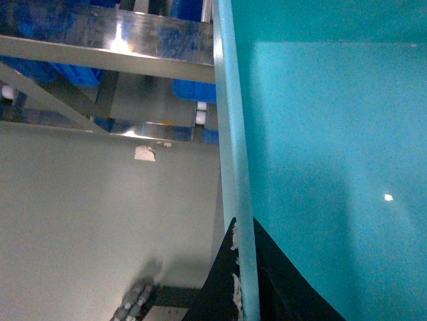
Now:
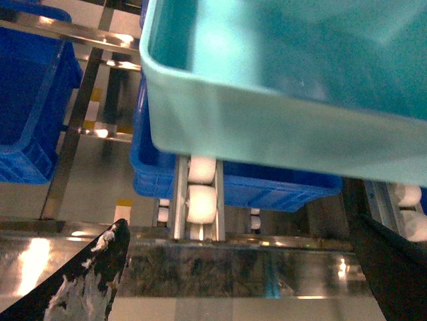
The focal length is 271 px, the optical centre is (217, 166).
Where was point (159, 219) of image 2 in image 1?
[196, 119]
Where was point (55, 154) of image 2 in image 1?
hidden
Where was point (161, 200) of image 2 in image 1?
[198, 102]
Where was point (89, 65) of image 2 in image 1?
out of view
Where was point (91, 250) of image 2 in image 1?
on the gripper
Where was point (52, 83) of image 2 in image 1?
out of view
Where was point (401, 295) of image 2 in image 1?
on the gripper
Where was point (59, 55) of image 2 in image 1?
out of view
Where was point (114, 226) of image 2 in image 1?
on the gripper
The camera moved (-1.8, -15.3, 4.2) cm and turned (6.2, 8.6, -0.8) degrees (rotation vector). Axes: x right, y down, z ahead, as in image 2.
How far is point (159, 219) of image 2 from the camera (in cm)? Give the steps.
Same point in image 1: (196, 119)
Lens distortion: small
Corrected for the turn = (196, 119) rotated by (-6.2, -8.6, 0.8) degrees = (155, 148)
Disparity in y = 148 - 219 = -71 px
Pixels from centre = 148 - 166 = -18 px
Depth = (focal length * move down - pixels from centre * move ahead) / disparity = (271 * (-15.3) - (-18) * 4.2) / (-71) = (-4146.3 - (-75.6)) / (-71) = -4070.7 / (-71) = 57.3 cm
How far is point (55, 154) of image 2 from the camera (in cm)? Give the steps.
Same point in image 1: hidden, so can't triangulate
Depth ~ 52.5 cm
